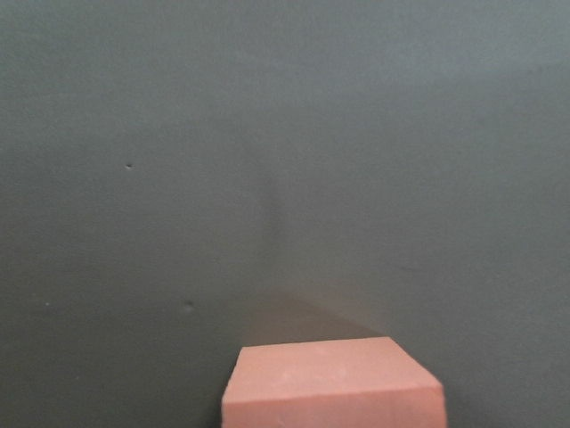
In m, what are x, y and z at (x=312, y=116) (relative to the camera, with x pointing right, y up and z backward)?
(0.011, 0.043, -0.178)

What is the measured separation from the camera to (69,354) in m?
0.17

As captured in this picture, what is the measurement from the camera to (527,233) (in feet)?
0.57

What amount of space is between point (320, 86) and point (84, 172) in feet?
0.35

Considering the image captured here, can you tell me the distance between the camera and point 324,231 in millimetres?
175

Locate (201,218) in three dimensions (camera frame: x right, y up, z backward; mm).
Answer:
(-35, -1, -176)

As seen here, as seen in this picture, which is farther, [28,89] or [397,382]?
[28,89]

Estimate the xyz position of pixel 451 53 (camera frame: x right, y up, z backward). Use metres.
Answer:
(0.072, 0.071, -0.180)

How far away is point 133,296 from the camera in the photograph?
0.17 m

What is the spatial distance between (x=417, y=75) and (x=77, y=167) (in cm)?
15.1

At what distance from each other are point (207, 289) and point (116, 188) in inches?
2.27

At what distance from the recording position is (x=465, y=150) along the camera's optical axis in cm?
17.7

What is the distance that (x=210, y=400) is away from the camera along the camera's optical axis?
0.559ft

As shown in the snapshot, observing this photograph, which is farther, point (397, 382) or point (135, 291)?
point (135, 291)

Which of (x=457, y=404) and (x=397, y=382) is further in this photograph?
(x=457, y=404)

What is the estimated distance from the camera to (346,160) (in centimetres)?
17.7

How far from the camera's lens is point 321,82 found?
179 millimetres

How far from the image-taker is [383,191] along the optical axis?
176mm

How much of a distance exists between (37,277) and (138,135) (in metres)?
0.07

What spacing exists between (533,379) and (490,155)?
9.5cm

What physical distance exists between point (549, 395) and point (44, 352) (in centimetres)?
20.9
